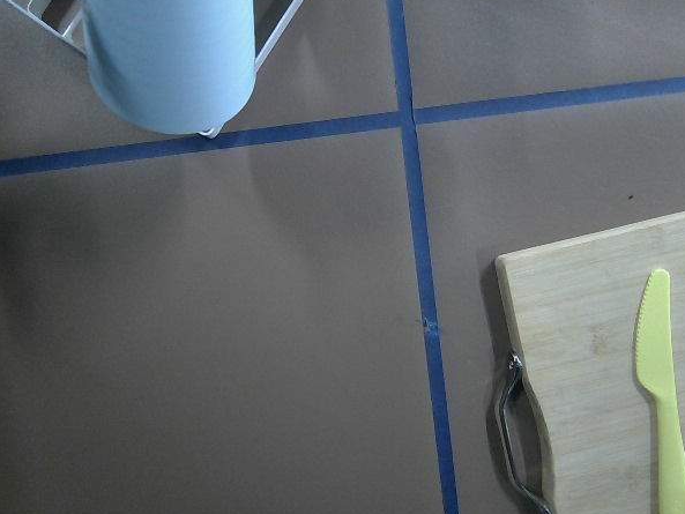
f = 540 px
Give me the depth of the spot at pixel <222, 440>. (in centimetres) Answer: Looks like 34 cm.
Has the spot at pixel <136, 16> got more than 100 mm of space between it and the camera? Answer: yes
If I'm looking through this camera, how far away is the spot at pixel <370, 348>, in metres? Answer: The spot at pixel <370, 348> sits about 0.34 m away.
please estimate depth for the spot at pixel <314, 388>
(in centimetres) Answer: Roughly 34 cm from the viewpoint.
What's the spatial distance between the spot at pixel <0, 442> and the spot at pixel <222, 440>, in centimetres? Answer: My estimate is 14 cm.
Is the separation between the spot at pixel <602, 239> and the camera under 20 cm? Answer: no
